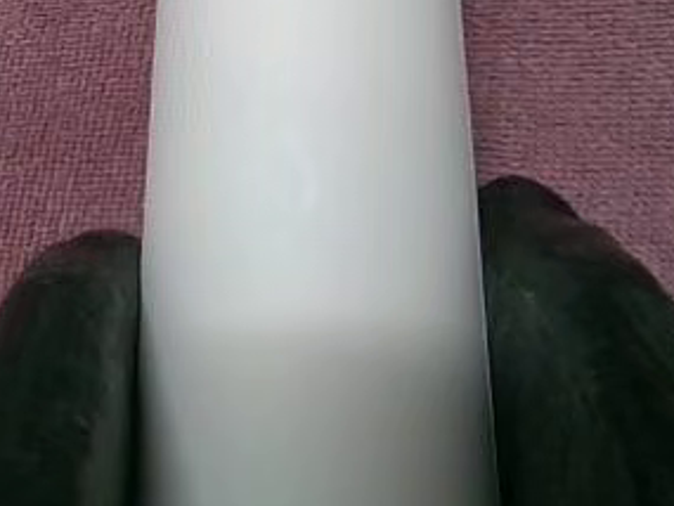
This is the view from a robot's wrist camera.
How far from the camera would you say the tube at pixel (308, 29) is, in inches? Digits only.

3.5

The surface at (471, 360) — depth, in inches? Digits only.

3.2

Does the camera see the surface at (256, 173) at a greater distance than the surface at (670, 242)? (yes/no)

no

